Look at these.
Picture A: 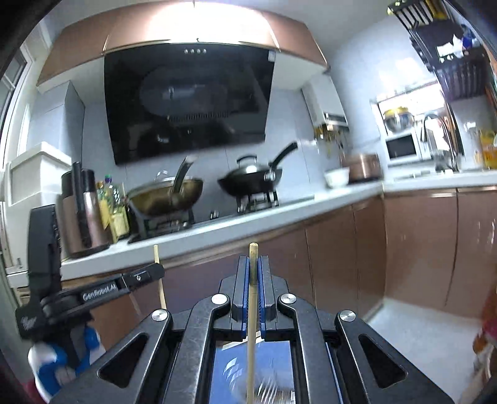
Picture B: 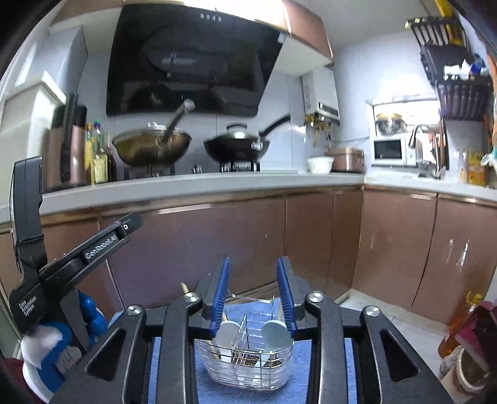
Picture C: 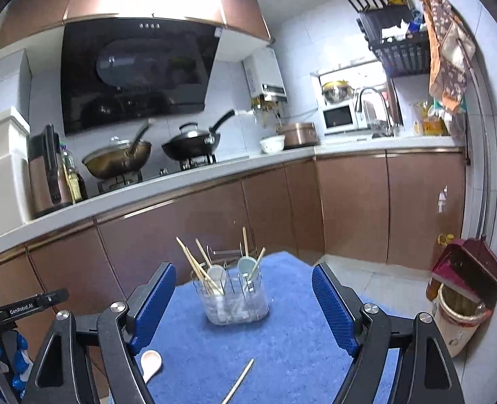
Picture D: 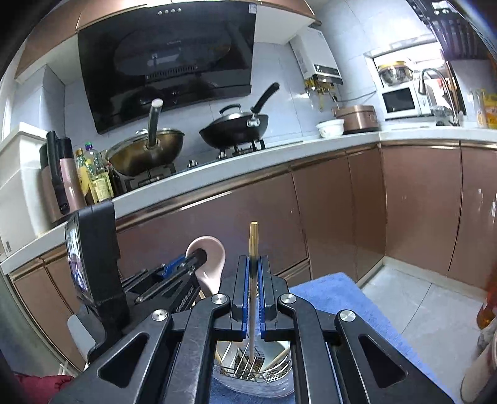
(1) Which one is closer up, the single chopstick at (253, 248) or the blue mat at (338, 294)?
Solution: the single chopstick
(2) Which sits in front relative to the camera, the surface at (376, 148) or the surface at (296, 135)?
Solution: the surface at (376, 148)
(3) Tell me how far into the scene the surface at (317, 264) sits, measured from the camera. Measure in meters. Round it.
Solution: 0.67 m
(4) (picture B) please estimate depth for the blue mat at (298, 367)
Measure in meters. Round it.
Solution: 0.26 m
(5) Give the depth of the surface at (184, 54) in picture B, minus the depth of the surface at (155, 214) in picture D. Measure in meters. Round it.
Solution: 0.17 m
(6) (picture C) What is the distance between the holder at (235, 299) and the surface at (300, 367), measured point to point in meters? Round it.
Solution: 0.19 m
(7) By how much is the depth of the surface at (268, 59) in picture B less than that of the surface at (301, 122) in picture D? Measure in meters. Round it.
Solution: 0.40 m
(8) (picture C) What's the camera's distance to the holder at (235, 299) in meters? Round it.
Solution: 0.39 m
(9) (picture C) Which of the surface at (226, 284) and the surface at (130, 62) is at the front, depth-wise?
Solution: the surface at (226, 284)
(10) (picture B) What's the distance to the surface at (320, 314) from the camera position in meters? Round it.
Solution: 0.07 m
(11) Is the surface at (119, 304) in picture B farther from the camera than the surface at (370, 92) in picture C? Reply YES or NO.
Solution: NO
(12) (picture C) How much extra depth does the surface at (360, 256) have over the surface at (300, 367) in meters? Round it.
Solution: 0.87 m
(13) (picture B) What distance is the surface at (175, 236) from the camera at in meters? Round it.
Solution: 0.46 m
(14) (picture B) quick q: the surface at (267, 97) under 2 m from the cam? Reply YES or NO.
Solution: YES
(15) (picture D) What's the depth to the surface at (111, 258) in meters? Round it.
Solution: 0.09 m
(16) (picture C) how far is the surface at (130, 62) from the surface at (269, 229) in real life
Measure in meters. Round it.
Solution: 1.04 m
